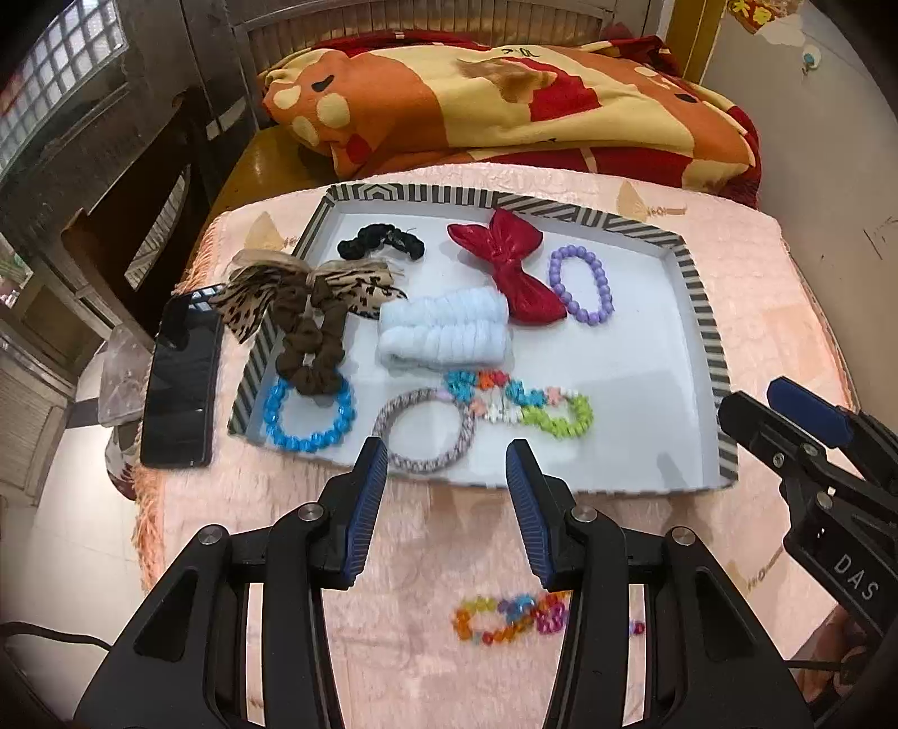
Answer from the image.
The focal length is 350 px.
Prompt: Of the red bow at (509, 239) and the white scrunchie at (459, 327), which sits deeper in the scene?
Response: Farther: the red bow

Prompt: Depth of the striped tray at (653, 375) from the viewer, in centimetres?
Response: Around 22.9 centimetres.

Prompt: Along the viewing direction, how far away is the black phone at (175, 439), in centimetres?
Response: That's 19.6 centimetres.

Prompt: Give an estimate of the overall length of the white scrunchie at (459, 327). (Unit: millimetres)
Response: 77 millimetres end to end.

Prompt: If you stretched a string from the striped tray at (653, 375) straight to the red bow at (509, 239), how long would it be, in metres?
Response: roughly 0.154 metres

